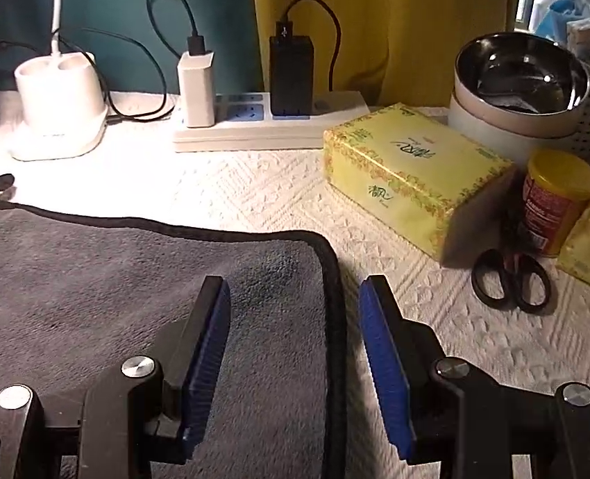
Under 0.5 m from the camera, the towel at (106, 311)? Yes.
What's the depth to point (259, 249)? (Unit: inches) 10.6 in.
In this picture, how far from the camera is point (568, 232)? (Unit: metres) 0.258 m.
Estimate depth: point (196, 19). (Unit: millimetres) 365 mm.
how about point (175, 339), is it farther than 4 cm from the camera Yes.
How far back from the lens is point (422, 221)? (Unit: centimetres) 26.8 cm.
